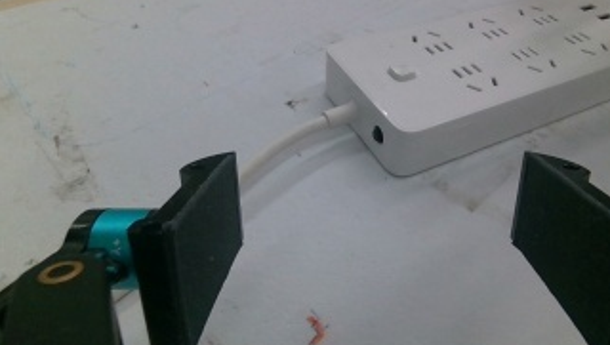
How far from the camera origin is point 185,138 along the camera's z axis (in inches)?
8.91

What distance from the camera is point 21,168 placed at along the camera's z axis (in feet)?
0.705

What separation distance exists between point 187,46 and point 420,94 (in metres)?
0.174

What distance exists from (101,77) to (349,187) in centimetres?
17.8

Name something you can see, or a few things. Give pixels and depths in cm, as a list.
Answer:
- power strip [511,65]: 21.5 cm

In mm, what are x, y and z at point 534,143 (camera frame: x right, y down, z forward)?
(126, -16, 216)

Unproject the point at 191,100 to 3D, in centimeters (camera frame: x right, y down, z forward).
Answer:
(-6.6, -4.3, 25.1)

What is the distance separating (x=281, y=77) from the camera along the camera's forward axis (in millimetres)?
266

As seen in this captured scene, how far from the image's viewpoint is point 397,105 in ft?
0.639

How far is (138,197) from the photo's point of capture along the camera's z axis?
198 millimetres

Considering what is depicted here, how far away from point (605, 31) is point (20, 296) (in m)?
0.306

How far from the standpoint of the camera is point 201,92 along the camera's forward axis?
25.6 centimetres

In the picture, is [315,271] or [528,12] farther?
[528,12]

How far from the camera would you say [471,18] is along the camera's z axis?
0.834ft

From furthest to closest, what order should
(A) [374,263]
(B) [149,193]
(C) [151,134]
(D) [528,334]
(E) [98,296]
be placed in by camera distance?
1. (C) [151,134]
2. (B) [149,193]
3. (A) [374,263]
4. (D) [528,334]
5. (E) [98,296]

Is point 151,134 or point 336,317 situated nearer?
point 336,317

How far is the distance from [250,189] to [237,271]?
0.045m

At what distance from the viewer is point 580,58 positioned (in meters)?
0.220
